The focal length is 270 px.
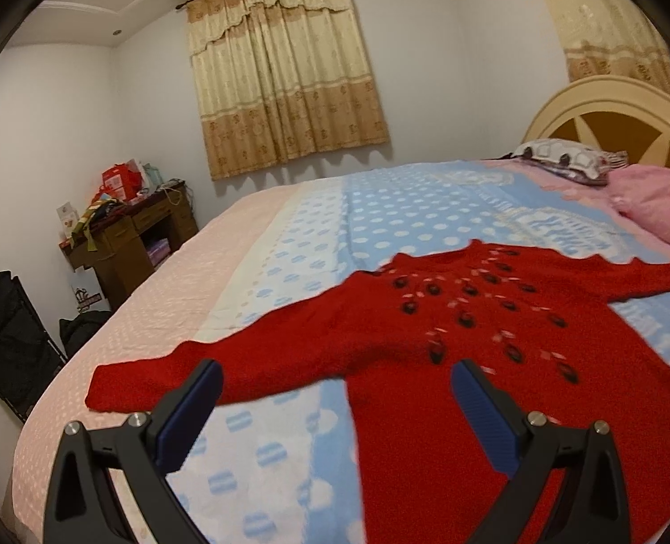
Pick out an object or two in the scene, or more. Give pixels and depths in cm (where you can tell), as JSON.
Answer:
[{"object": "red sweater", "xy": [468, 358]}, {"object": "bed", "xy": [299, 229], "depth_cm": 65.6}]

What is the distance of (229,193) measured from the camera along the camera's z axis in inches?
79.32

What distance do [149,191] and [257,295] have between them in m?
1.847

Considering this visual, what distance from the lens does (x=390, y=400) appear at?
8.13 inches

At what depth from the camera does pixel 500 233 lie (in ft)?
1.425

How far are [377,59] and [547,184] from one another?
5.014ft

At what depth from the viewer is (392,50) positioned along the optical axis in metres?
1.442

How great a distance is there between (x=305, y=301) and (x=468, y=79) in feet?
6.958

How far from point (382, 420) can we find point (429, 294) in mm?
179

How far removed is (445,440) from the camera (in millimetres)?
164

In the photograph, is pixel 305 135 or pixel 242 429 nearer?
pixel 242 429

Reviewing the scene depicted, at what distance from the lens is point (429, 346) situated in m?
0.244

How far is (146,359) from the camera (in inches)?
11.94

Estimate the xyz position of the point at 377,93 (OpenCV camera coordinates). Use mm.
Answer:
(292, -1263, 1609)

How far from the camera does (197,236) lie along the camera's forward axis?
82.7 cm

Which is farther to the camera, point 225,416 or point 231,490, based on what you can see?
point 225,416

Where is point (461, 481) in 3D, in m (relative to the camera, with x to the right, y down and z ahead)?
(0.088, 0.145, 0.132)
